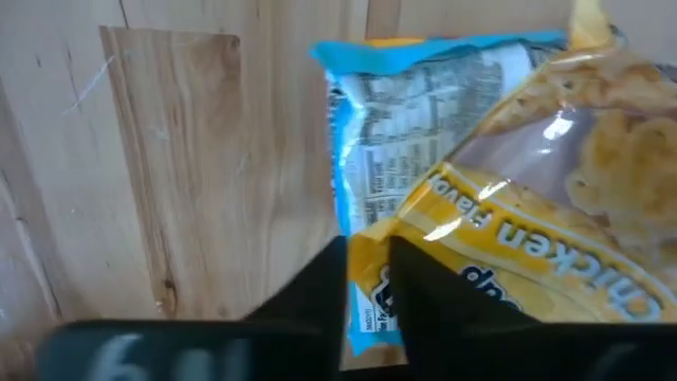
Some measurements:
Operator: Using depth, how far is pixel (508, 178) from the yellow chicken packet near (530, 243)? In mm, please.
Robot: roughly 20 millimeters
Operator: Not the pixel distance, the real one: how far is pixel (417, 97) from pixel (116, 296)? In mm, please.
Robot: roughly 150 millimeters
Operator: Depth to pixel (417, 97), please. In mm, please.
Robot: roughly 104 millimeters
